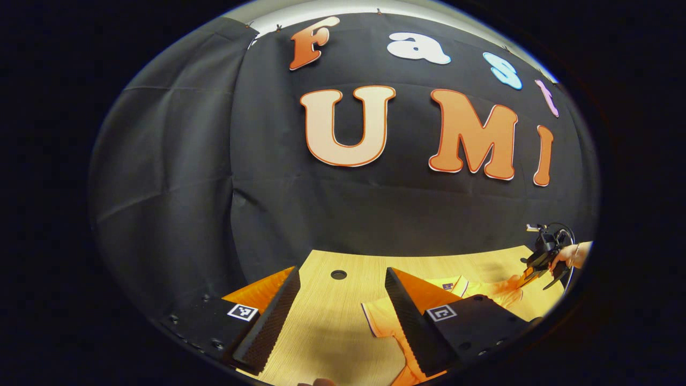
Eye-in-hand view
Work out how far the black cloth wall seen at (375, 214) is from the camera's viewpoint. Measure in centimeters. Approx. 62.4 cm.
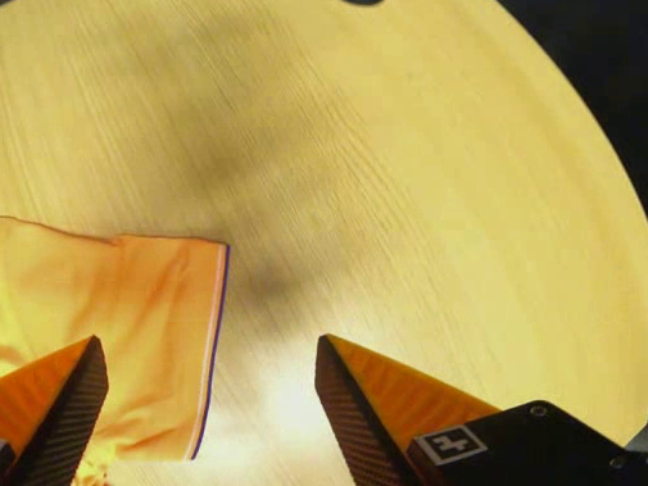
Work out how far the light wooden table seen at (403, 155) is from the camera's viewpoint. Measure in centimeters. Approx. 26.6 cm.
